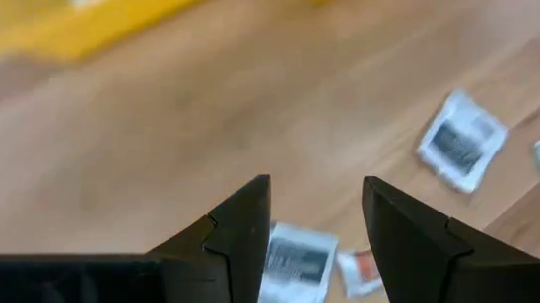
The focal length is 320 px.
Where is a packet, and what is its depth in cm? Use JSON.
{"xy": [466, 136], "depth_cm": 21.9}
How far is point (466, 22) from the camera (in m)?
0.23
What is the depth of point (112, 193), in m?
0.18
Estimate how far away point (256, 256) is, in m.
0.08
